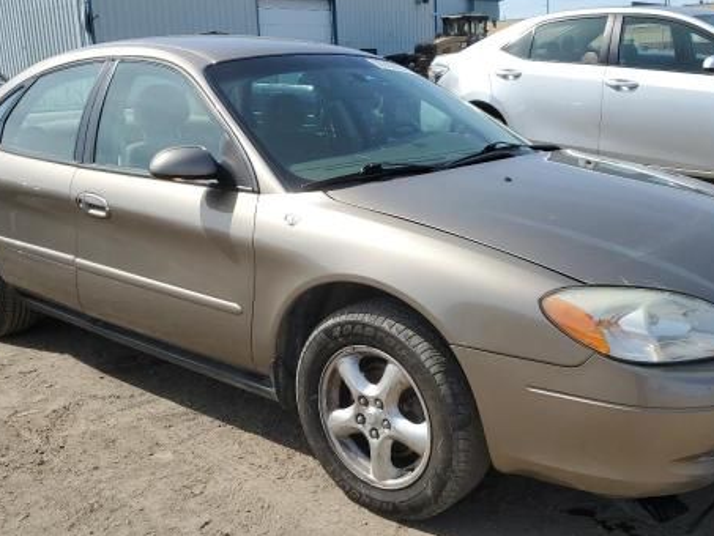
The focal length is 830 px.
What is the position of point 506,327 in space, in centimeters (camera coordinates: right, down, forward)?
(42, 17, 232)

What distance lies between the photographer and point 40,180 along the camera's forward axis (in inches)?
153

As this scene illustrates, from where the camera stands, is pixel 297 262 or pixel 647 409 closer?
pixel 647 409

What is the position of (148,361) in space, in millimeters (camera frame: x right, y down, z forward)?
(-1073, 485, 4291)

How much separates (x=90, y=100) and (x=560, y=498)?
8.73ft

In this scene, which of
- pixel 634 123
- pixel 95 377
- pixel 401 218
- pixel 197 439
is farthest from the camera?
pixel 634 123

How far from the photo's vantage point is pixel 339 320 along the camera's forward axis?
269cm

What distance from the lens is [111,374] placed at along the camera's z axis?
4.16 metres

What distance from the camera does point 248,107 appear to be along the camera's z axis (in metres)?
3.25

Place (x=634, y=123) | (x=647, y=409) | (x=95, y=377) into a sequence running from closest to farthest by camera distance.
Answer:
(x=647, y=409) → (x=95, y=377) → (x=634, y=123)

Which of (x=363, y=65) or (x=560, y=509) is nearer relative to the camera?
(x=560, y=509)

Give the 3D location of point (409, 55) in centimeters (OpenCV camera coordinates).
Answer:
(166, -672, 2637)

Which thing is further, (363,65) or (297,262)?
(363,65)

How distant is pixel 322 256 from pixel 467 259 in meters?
0.53

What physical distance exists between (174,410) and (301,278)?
1237mm

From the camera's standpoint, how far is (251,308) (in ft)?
9.85

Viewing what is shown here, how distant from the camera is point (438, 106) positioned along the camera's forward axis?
386 cm

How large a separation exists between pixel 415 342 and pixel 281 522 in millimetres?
816

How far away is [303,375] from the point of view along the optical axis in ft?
9.33

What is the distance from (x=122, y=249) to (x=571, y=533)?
2.09 m

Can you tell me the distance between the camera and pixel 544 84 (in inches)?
272

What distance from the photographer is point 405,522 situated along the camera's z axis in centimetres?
272

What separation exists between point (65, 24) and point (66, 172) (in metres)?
20.2
